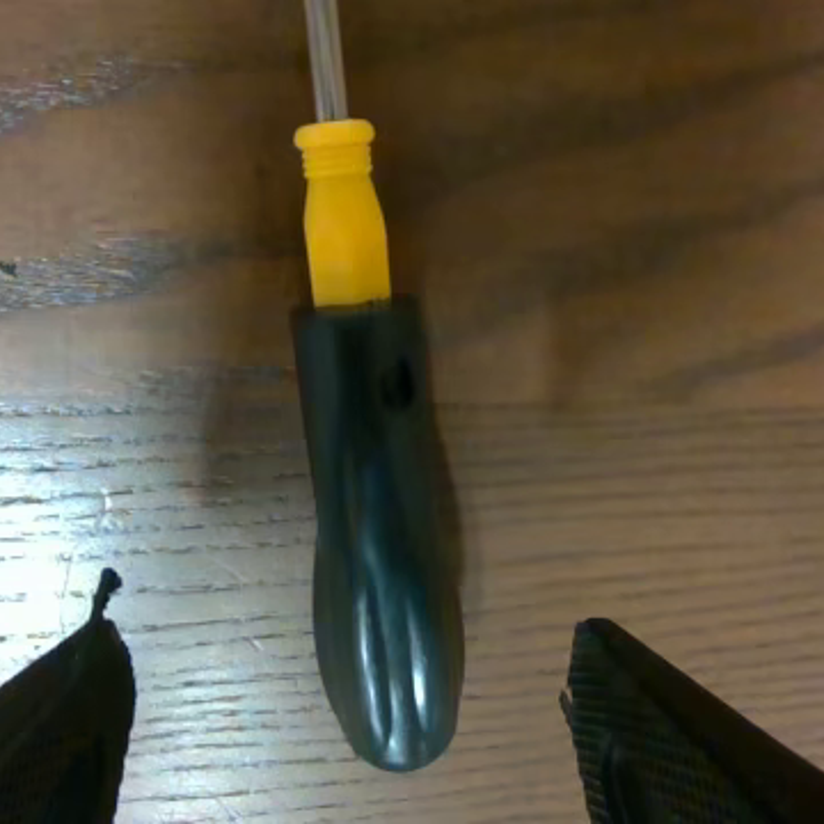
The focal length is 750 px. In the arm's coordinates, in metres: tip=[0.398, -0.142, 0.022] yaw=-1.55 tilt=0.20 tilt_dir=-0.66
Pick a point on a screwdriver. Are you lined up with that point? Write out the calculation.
Screwdriver: at (385, 571)
Where the gripper would land: (330, 610)
Gap right in the image ≈ 0.008 m
Gap up in the image ≈ 0.007 m
Image right, in the arm's axes = (cos(yaw), sin(yaw)) = (cos(-1.55), sin(-1.55)) = (0.021, -1.000)
Image up, in the arm's axes = (-sin(yaw), cos(yaw)) = (1.000, 0.021)
Move = gap right * image right + gap up * image up = 0.008 * (0.021, -1.000) + 0.007 * (1.000, 0.021) = (0.007, -0.008) m
Target = tip + move = (0.398, -0.142) + (0.007, -0.008) = (0.405, -0.150) m
Distance to move = sqrt(0.007^2 + (-0.008)^2) = 0.011 m
Lined up (within 0.02 m)? 0.011 < 0.02, so yes
